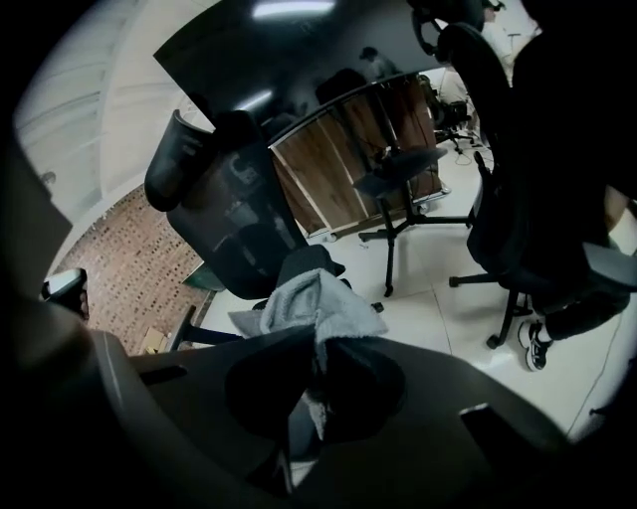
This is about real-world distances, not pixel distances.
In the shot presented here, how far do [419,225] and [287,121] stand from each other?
1.140 metres

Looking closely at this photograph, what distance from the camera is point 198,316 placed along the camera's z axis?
2054 mm

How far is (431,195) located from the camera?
0.949m

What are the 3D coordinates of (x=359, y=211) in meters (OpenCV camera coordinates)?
(0.327, -0.334, 1.169)

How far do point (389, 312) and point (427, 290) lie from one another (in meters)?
0.258

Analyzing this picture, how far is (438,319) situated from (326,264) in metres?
0.833

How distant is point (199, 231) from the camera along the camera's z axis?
44.1 centimetres

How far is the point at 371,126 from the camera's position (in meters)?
0.714

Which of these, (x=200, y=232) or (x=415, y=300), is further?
(x=415, y=300)

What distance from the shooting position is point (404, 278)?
88.2cm

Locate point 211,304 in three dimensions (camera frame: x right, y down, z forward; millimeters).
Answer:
(-1914, 929, 2267)

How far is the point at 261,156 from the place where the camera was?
299mm

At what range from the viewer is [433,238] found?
3.053 feet

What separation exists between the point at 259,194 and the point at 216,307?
8.371ft

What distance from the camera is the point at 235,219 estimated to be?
40.1 centimetres

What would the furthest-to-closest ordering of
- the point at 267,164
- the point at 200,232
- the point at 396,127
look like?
1. the point at 396,127
2. the point at 200,232
3. the point at 267,164
